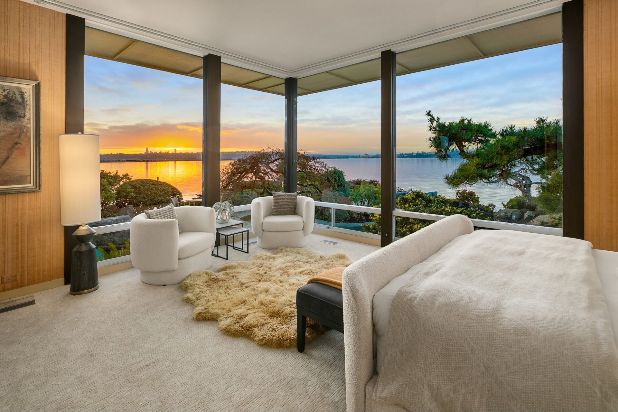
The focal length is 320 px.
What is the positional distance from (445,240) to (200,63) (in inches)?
170

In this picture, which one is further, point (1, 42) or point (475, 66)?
point (475, 66)

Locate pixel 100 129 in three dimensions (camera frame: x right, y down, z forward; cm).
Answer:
(-249, -91, 382)

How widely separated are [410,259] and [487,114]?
9.79 ft

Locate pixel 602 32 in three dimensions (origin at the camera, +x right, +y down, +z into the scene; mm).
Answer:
(2857, -1688, 3123)

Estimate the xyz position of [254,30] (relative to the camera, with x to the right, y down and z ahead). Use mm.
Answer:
(-697, -2239, 4098)

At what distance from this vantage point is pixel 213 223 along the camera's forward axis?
13.2 ft

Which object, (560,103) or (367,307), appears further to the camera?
(560,103)

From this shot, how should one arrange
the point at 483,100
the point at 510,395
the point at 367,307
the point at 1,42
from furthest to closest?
the point at 483,100
the point at 1,42
the point at 367,307
the point at 510,395

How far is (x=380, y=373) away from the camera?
1358mm

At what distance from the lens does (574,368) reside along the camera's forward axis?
39.6 inches

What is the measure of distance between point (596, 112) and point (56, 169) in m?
5.54

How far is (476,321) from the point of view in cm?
121

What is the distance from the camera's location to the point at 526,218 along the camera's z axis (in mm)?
3711

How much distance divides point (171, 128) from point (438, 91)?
3737 millimetres

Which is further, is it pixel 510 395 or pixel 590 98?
pixel 590 98

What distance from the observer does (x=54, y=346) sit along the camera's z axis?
90.7 inches

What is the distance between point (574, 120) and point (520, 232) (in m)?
1.72

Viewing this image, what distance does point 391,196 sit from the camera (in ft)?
15.7

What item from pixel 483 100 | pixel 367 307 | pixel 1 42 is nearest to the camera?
pixel 367 307

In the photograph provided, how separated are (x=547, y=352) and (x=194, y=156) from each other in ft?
15.3

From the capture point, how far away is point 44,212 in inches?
132

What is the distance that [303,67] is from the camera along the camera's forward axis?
223 inches
